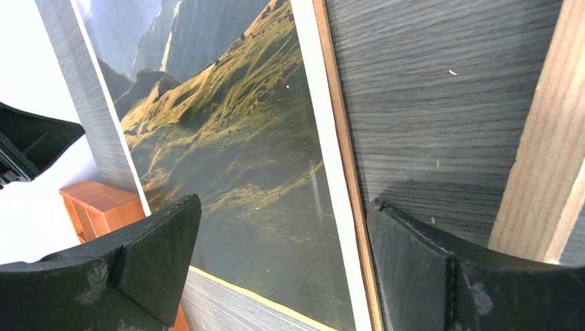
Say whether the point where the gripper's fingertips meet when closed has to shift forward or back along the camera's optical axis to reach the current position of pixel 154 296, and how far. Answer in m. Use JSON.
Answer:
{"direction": "back", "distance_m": 0.049}

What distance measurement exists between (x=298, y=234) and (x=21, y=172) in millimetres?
254

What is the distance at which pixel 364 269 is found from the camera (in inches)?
6.38

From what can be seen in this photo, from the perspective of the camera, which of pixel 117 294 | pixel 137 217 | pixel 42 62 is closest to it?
pixel 117 294

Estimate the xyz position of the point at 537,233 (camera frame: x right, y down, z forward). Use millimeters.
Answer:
(76, 19, 90)

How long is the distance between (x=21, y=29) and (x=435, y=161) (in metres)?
0.630

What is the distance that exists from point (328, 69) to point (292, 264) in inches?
5.13

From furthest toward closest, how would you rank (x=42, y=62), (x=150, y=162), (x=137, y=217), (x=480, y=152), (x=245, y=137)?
(x=42, y=62) → (x=137, y=217) → (x=150, y=162) → (x=245, y=137) → (x=480, y=152)

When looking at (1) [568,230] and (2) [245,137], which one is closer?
(1) [568,230]

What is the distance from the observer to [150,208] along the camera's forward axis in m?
0.352

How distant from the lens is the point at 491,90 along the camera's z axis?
0.100 metres

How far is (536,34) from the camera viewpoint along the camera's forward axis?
89mm

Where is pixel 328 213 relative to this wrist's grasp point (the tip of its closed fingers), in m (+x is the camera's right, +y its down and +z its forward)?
(0.025, 0.006, 0.015)

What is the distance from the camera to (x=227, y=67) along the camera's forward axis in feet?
0.597

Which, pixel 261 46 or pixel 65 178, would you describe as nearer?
pixel 261 46

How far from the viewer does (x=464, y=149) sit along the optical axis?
0.365 ft

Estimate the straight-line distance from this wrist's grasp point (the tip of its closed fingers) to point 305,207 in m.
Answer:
0.029

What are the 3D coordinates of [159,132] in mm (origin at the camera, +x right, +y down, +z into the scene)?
(-120, -35, 276)

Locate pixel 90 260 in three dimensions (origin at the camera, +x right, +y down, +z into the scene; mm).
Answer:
(-48, 22, 71)

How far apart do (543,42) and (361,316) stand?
0.504 feet

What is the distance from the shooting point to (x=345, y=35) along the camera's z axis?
0.128m

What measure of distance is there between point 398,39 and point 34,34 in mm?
603

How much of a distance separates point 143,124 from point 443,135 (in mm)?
272

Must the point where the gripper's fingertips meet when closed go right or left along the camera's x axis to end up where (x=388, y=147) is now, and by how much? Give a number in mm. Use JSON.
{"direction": "right", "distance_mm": 47}

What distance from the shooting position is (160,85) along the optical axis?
24.6cm

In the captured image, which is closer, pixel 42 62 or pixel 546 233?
pixel 546 233

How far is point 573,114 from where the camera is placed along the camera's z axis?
77mm
